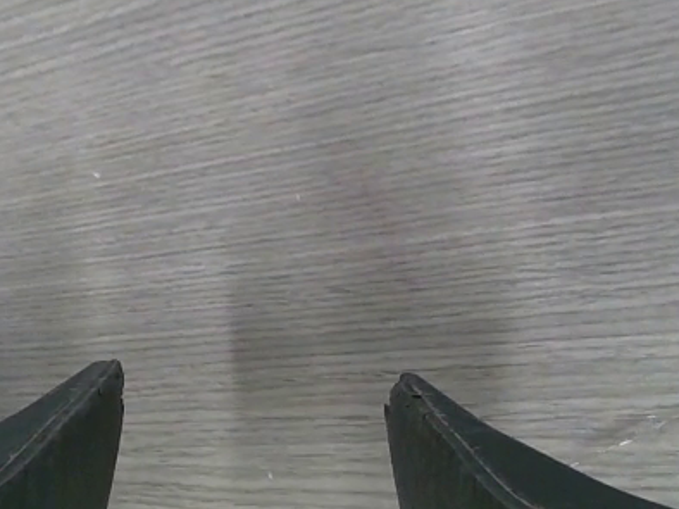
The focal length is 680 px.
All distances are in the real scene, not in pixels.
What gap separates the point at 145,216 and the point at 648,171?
0.142 meters

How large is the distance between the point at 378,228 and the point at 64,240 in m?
0.106

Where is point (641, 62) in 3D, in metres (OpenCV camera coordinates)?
(0.073, -0.046, 0.177)

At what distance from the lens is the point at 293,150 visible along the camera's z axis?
199mm

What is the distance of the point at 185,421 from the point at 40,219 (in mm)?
85

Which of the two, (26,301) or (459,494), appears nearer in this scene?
(459,494)

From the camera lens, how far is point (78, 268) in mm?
218

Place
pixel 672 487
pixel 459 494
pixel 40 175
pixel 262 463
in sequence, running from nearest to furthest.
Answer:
pixel 459 494, pixel 672 487, pixel 262 463, pixel 40 175

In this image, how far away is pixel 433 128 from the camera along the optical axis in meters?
0.189

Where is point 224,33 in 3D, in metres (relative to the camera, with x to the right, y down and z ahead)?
(-0.035, -0.066, 0.205)

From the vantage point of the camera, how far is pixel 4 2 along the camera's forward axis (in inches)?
8.89

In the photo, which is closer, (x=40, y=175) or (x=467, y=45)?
(x=467, y=45)

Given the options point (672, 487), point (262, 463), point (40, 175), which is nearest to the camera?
point (672, 487)

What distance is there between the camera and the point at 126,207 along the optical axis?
0.699 ft

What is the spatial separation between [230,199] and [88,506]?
0.355 ft

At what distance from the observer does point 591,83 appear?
179 millimetres

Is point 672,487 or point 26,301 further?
point 26,301

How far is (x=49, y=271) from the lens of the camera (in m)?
0.221

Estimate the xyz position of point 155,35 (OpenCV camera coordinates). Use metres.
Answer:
(-0.058, -0.068, 0.211)

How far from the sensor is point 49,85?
22.1 centimetres

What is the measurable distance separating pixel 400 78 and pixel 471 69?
19 mm

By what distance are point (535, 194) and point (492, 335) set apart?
0.126 ft

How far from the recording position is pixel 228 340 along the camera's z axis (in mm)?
204
